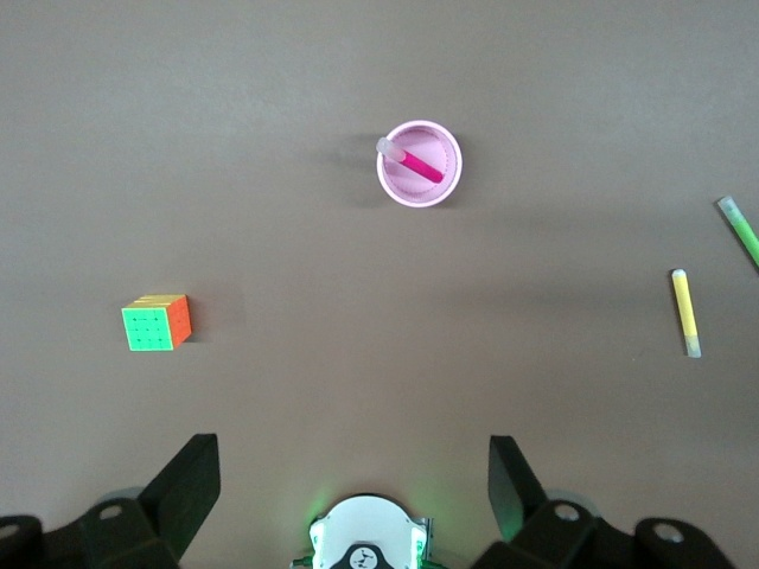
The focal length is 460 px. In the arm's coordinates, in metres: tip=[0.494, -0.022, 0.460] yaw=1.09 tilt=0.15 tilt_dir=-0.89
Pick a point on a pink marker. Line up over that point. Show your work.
Pink marker: pixel (386, 147)
Spot straight below the gripper: (395, 259)
Gap right in the image ≈ -0.004 m
Gap up in the image ≈ 0.135 m
Image right, in the arm's axes = (cos(yaw), sin(yaw)) = (cos(1.09), sin(1.09)) = (0.462, 0.887)
Image up, in the arm's axes = (-sin(yaw), cos(yaw)) = (-0.887, 0.462)
Move = gap right · image right + gap up · image up = -0.004 · (0.462, 0.887) + 0.135 · (-0.887, 0.462) = (-0.122, 0.059) m
Goal = tip + move = (0.494, -0.022) + (-0.122, 0.059) = (0.372, 0.037) m
Distance to move = √((-0.122)² + 0.059²) = 0.136 m
Lined up to begin with (within 0.02 m)? 0.136 ≥ 0.02, so no
